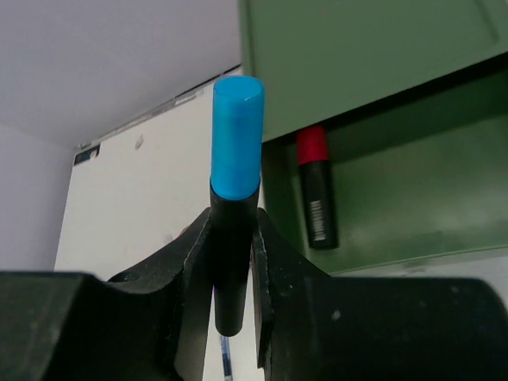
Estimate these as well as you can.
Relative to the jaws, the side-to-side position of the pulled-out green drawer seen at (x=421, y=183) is 5.3 in right.
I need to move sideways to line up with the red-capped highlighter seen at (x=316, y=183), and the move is 2.5 in right.
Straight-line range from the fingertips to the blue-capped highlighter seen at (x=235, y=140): 2.4 in.
